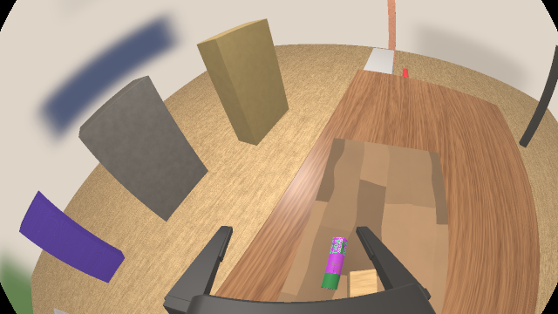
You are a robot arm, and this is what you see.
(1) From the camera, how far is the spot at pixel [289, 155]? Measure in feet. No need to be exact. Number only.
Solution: 6
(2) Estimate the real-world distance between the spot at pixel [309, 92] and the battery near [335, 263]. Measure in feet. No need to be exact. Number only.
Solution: 8
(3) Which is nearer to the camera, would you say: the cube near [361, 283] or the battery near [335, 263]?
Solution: cube
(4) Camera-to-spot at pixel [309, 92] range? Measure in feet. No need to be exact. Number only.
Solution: 8
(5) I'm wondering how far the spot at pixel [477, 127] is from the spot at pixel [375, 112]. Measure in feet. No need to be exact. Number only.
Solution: 1
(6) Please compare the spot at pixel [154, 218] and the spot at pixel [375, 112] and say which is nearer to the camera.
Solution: spot at pixel [375, 112]
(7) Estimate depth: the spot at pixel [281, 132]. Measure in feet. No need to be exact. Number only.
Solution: 6
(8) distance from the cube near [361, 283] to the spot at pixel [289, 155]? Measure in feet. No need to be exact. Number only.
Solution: 5
